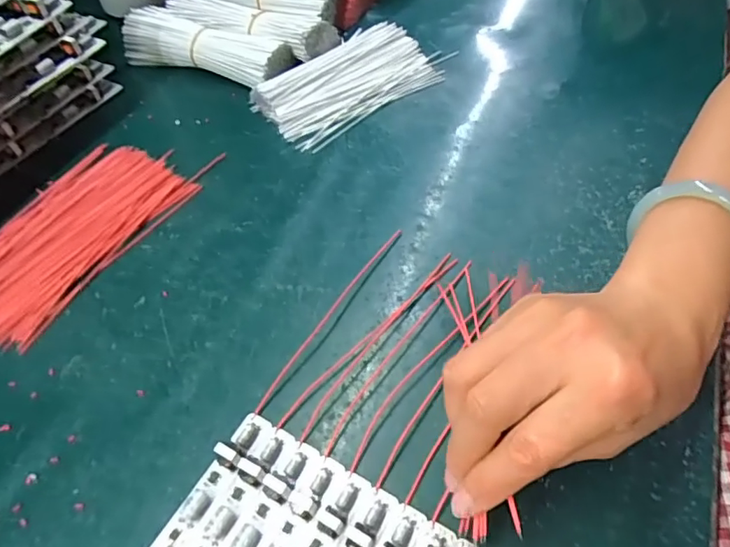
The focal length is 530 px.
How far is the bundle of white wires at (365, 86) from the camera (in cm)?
44.4
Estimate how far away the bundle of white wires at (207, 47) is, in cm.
45.7
